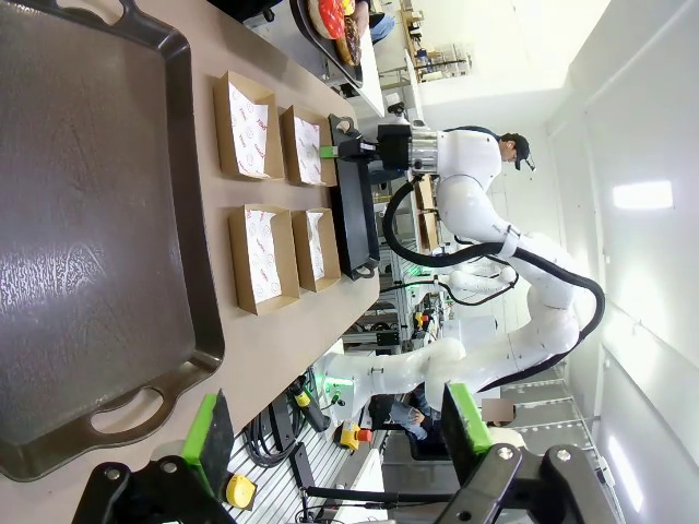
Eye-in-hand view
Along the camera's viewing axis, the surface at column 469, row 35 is 420 cm out.
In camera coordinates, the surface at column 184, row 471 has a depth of 9 cm.
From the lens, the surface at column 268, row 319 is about 57 cm away.
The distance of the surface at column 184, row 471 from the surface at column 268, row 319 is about 48 cm.
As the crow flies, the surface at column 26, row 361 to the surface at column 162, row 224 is 20 cm.
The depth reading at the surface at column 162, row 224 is 37 cm.
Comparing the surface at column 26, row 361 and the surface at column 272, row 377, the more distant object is the surface at column 272, row 377.
